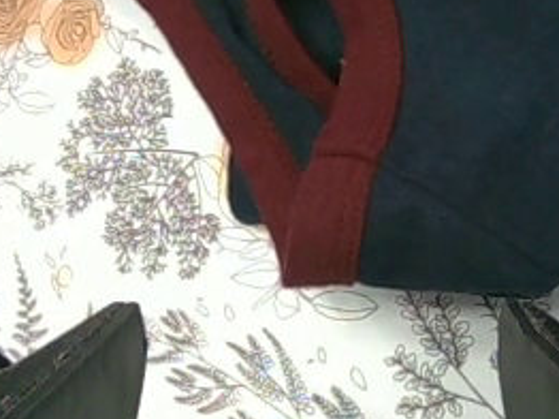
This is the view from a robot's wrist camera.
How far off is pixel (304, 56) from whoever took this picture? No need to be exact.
about 22 centimetres
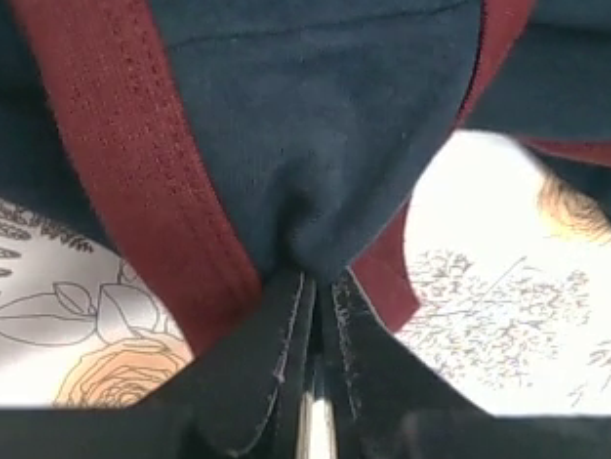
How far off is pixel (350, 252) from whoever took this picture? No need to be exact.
about 13 centimetres
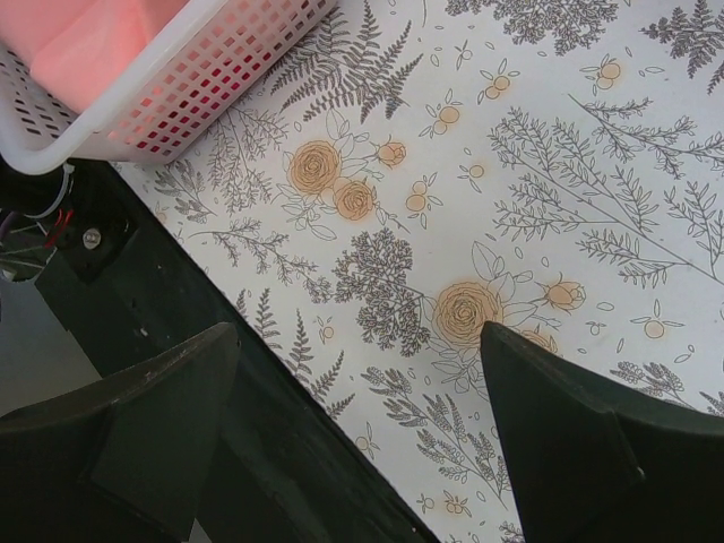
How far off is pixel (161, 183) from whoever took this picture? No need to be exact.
about 36 centimetres
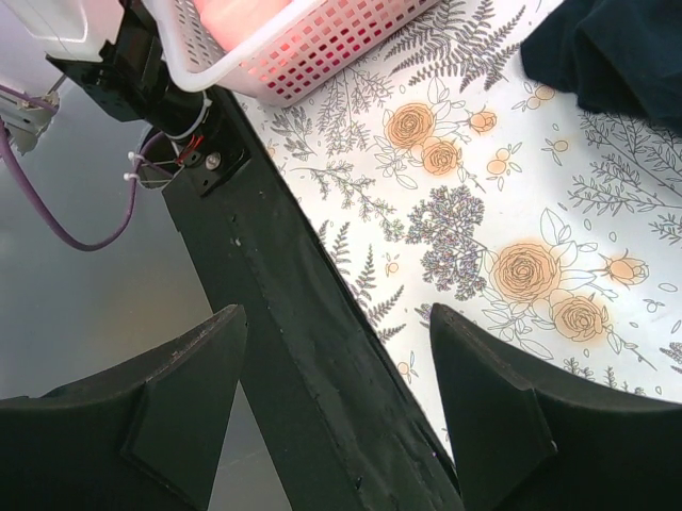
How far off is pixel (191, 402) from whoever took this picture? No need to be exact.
about 9 centimetres
